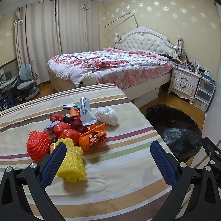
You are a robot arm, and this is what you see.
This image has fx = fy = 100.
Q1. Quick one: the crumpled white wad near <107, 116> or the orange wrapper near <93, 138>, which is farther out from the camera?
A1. The crumpled white wad.

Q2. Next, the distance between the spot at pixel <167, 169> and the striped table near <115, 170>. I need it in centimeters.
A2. 12.0 cm.

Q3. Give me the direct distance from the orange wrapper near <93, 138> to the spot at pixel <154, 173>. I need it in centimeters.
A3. 13.2 cm.

